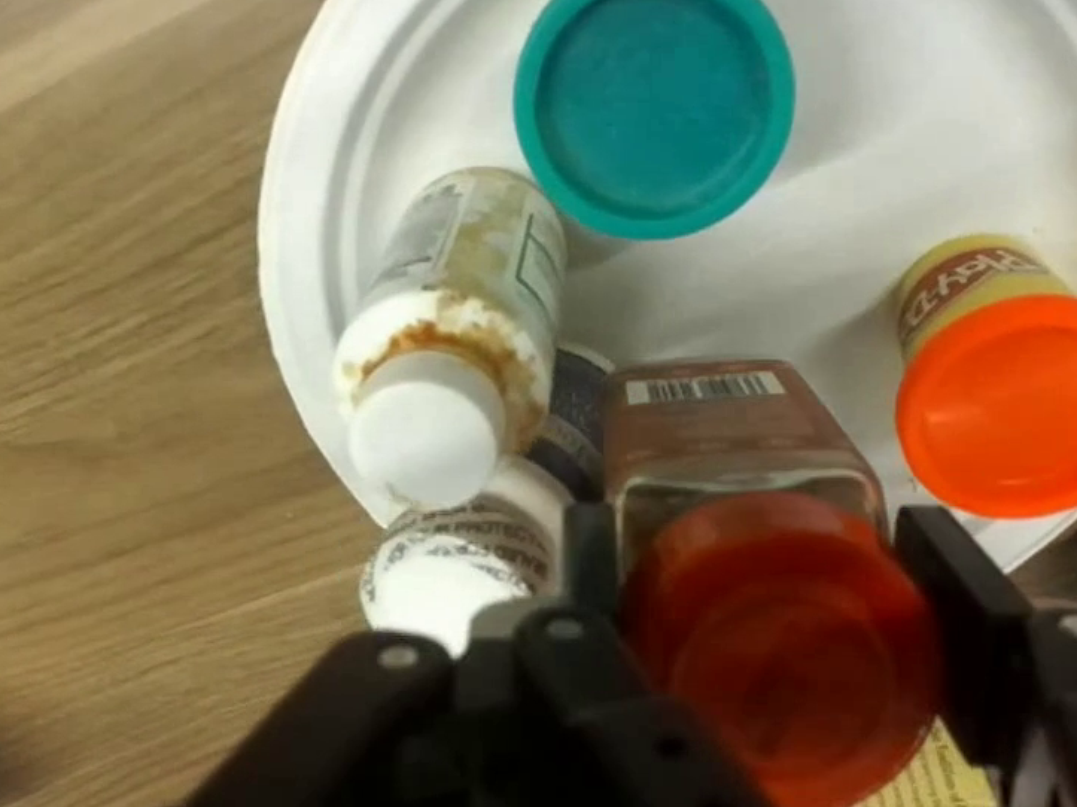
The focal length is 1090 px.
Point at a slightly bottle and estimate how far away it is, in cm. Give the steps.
Position in the image: (446, 347)
Edges: (369, 292), (550, 385)
Apparent size = √((550 − 369)² + (385 − 292)²) = 203 px
Actual size ≈ 3.8 cm
Distance = focal length × actual size ÷ apparent size = 1090 × 3.8 ÷ 203 = 20.4 cm
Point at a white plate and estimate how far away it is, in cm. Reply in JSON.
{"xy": [1009, 69], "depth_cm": 24.1}
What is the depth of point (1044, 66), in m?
0.24
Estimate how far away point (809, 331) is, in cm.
27.9
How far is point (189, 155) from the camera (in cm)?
26.6
